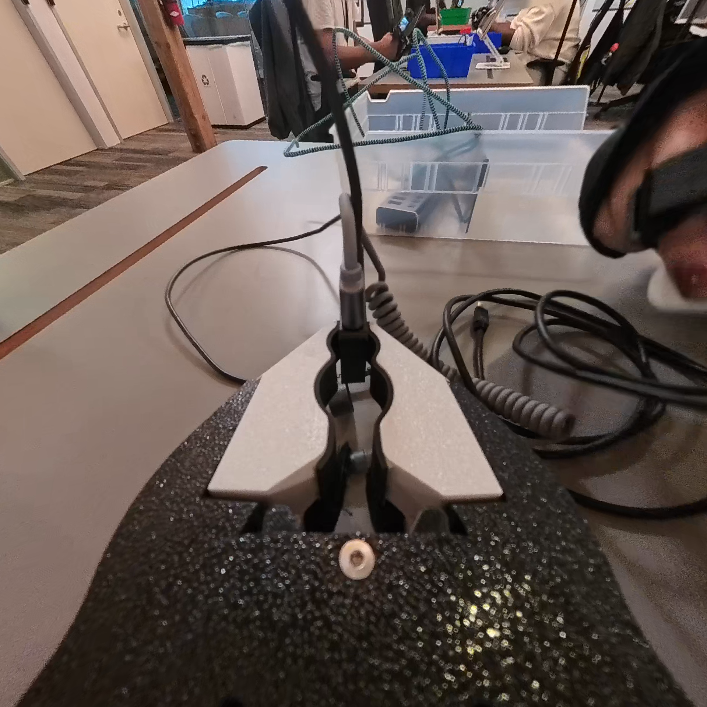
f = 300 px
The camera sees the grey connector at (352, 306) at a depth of 4 inches.
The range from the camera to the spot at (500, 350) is 9 inches.
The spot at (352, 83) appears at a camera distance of 60 inches.
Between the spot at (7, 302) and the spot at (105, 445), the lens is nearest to the spot at (105, 445).
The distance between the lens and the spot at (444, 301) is 10 inches.
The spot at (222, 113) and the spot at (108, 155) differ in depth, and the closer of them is the spot at (108, 155).
